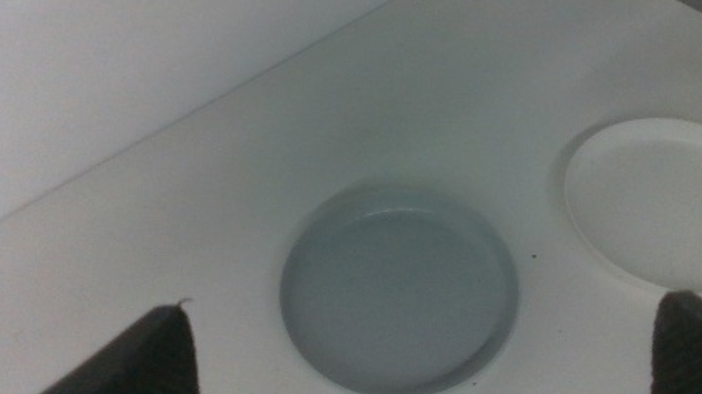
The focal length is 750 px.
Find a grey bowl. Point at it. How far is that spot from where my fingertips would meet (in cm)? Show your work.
Where the fingertips would meet: at (430, 346), depth ≈ 11.9 cm
Grey bowl: at (399, 293), depth ≈ 59.3 cm
Ahead = object depth − fingertip depth = 59.3 − 11.9 = 47.4 cm
Right of the fingertips ≈ -1.0 cm
Down from the fingertips ≈ 7.3 cm
Straight-line distance = √(ahead² + right² + down²) = √(47.4² + (-1.0)² + 7.3²) = 48.0 cm
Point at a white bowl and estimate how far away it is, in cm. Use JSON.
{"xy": [676, 201], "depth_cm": 63.7}
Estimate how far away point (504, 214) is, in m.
0.641
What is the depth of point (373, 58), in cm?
78.0
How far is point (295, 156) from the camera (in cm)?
69.8
